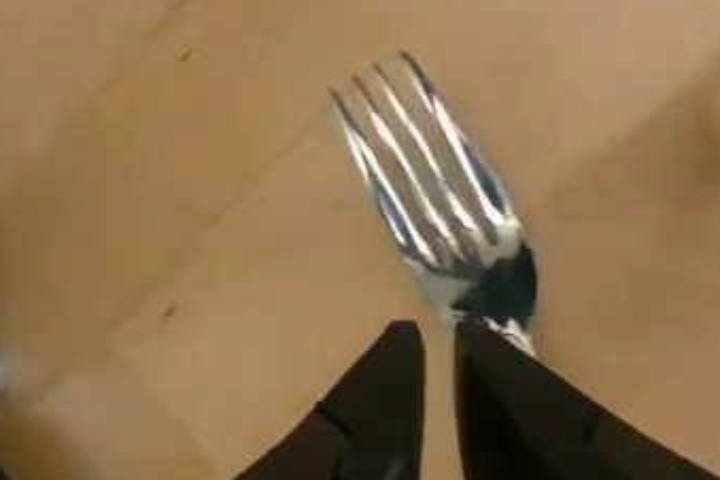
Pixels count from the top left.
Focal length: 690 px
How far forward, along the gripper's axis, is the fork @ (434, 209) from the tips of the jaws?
3.2 in.
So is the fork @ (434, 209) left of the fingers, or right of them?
Right.
